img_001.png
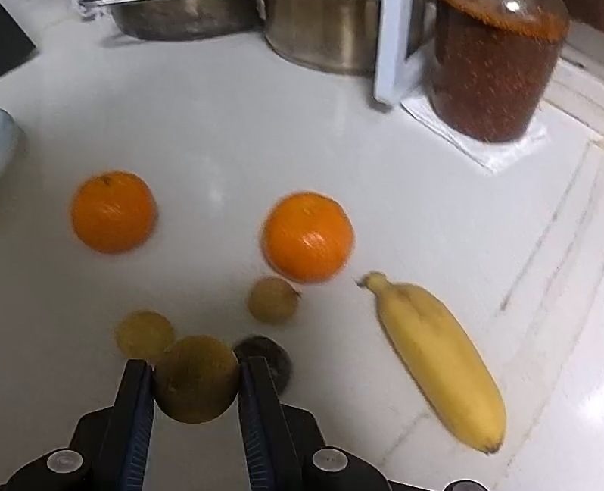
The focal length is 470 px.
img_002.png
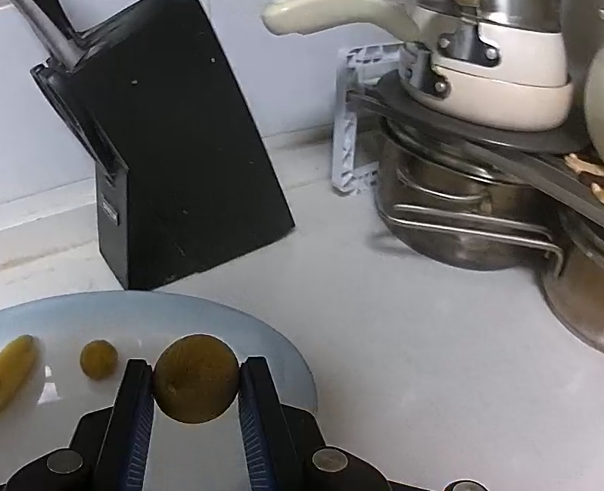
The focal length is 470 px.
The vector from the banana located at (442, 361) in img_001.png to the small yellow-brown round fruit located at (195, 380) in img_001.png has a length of 119 millimeters.
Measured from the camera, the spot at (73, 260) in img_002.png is 409 millimeters away.
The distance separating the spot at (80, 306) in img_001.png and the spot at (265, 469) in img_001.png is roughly 176 millimeters.
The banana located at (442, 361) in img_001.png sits 189 millimeters from the camera.
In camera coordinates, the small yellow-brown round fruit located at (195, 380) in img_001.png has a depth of 108 millimeters.
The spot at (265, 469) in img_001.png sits 80 millimeters from the camera.
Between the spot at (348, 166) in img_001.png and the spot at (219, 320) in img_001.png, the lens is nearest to the spot at (219, 320) in img_001.png.
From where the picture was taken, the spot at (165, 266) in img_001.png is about 242 millimeters away.
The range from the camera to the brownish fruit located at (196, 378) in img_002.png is 107 millimeters.
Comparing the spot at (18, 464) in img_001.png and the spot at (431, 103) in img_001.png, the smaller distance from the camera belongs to the spot at (18, 464) in img_001.png.
